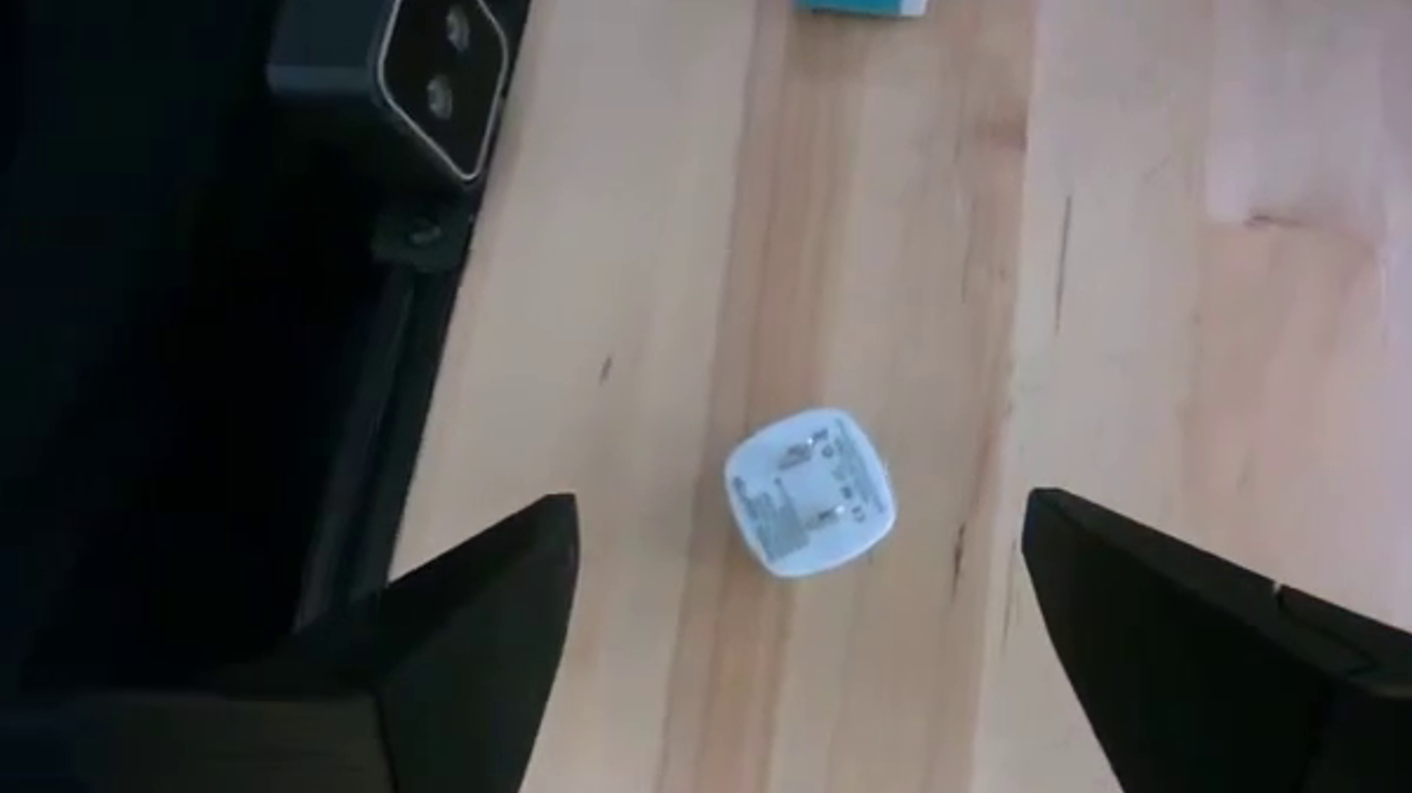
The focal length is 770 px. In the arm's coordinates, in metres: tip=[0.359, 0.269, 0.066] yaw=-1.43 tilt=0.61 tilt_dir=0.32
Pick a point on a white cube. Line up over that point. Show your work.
White cube: at (813, 490)
Spot straight below the gripper: (833, 552)
Gap right in the picture ≈ -0.003 m
Gap up in the picture ≈ 0.012 m
Picture right, in the arm's axes = (cos(yaw), sin(yaw)) = (cos(-1.43), sin(-1.43)) = (0.140, -0.990)
Picture up, in the arm's axes = (-sin(yaw), cos(yaw)) = (0.990, 0.140)
Move = gap right * picture right + gap up * picture up = -0.003 * (0.140, -0.990) + 0.012 * (0.990, 0.140) = (0.011, 0.005) m
Goal = tip + move = (0.359, 0.269) + (0.011, 0.005) = (0.370, 0.274) m
Length of the move = sqrt(0.011^2 + 0.005^2) = 0.012 m
Lined up before moving (within 0.02 m)? 0.012 < 0.02, so yes
